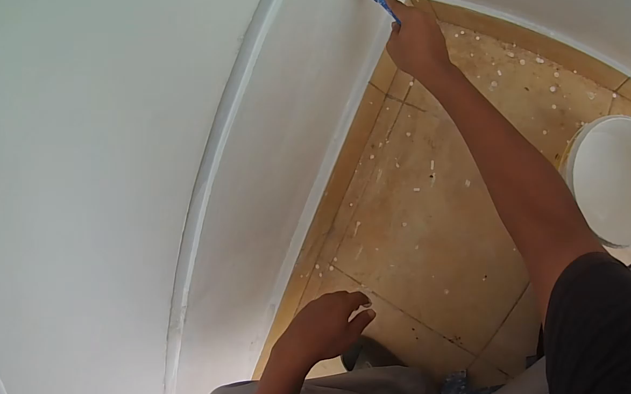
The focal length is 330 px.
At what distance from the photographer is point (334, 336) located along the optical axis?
0.361m

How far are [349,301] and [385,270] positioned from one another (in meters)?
0.308

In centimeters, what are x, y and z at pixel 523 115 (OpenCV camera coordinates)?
(39.0, -16.1, 52.5)

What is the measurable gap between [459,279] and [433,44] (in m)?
0.454

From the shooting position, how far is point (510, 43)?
52.6 cm

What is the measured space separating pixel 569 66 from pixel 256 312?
83.6 centimetres

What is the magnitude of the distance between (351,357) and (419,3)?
30.36 inches

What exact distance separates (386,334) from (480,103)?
1.766 feet

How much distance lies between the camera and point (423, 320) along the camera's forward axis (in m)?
0.645

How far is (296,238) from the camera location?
68.3 centimetres

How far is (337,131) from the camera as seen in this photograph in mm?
622

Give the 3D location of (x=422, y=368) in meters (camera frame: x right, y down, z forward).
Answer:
(0.232, 0.377, 0.632)

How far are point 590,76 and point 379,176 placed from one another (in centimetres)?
50.3

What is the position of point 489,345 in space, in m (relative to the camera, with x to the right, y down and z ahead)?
(0.358, 0.305, 0.567)

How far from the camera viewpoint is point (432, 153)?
2.055ft

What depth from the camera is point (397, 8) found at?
385 millimetres

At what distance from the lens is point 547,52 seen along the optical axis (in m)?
0.485

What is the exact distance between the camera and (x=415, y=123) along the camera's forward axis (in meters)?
0.639
